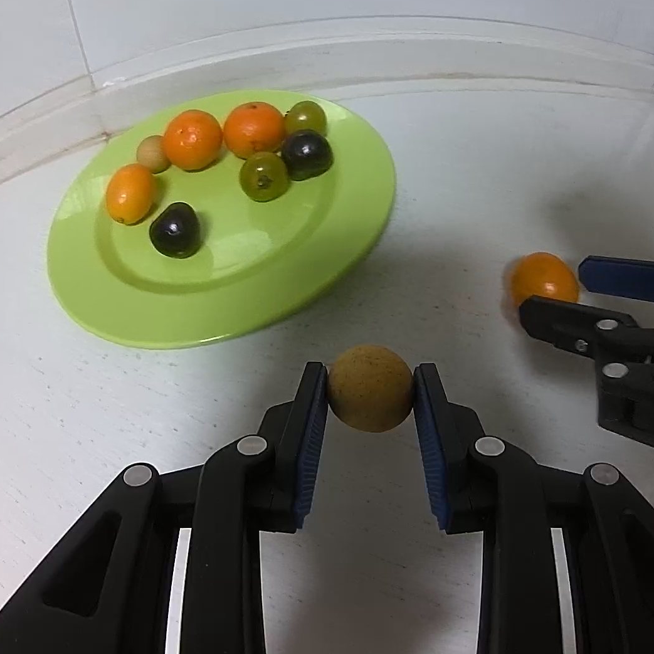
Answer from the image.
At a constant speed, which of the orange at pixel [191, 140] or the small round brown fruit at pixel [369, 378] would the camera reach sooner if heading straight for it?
The small round brown fruit
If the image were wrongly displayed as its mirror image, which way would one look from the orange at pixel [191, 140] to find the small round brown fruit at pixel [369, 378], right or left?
Left
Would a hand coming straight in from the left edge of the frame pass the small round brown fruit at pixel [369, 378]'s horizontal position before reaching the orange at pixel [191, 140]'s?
No
